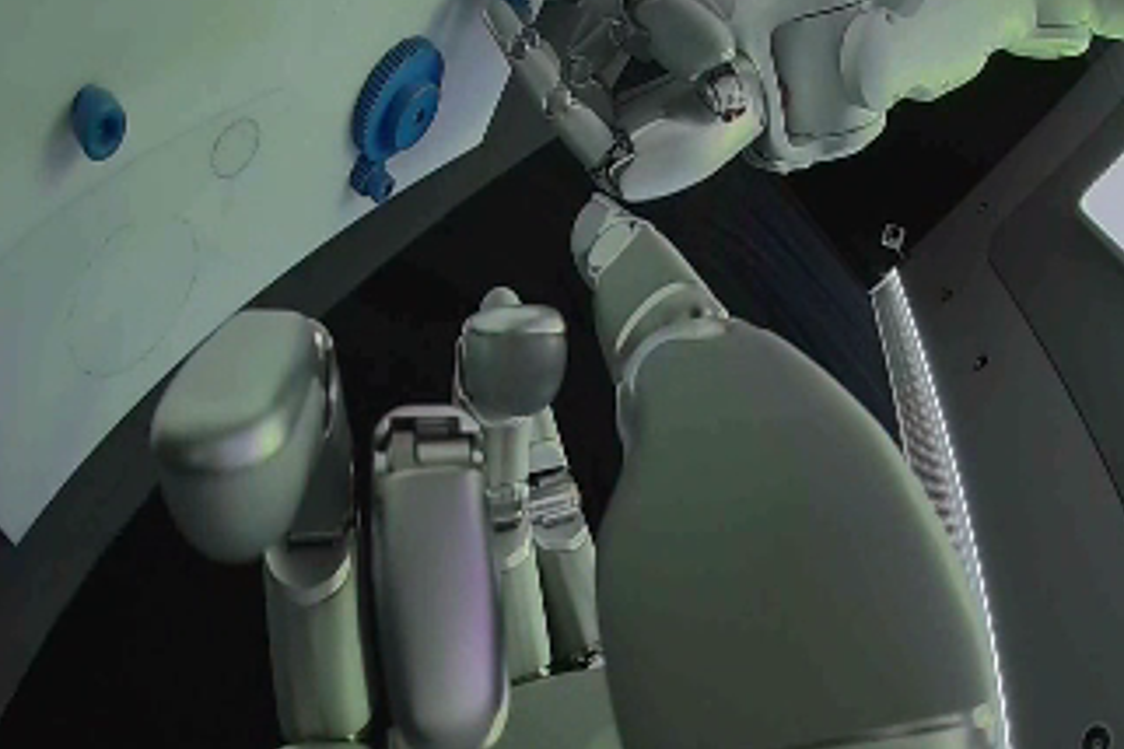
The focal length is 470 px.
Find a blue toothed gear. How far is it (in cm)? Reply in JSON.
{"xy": [397, 103], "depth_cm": 21.2}
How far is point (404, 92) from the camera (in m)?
0.212
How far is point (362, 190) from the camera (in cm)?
23.8
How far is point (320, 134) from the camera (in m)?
0.188
